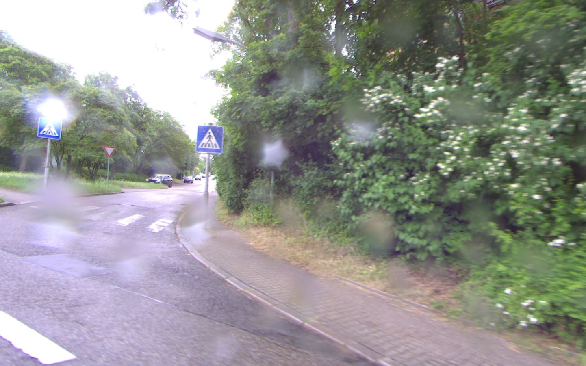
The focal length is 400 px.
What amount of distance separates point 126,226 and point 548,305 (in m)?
11.3

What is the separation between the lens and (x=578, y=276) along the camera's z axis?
4.28m

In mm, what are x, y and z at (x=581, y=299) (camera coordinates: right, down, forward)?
(3215, 1244, 4123)

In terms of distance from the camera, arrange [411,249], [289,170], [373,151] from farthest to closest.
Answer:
[289,170], [373,151], [411,249]

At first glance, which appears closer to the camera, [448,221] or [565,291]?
[565,291]

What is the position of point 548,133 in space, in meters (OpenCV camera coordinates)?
(3.03, -0.57, 4.52)

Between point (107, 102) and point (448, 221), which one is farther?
point (107, 102)

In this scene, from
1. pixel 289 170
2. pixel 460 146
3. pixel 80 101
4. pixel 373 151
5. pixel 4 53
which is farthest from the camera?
pixel 4 53

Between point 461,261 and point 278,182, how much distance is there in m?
7.40

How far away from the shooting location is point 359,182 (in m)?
7.53

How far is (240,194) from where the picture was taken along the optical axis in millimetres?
15237

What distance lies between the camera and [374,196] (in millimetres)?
7045

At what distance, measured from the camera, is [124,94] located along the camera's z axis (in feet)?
178

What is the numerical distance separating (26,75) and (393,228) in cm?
4505

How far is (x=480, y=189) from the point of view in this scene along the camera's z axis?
5.52 metres

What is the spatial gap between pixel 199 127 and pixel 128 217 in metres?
4.38

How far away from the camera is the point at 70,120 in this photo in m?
21.4

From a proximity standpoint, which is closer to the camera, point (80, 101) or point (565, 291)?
point (565, 291)

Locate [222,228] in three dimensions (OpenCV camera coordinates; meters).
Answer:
(-2.34, 1.47, 13.71)

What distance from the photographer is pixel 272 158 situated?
42.5 ft

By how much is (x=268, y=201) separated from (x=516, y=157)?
8955mm

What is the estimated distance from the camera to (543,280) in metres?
4.49

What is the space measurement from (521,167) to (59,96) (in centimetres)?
2216
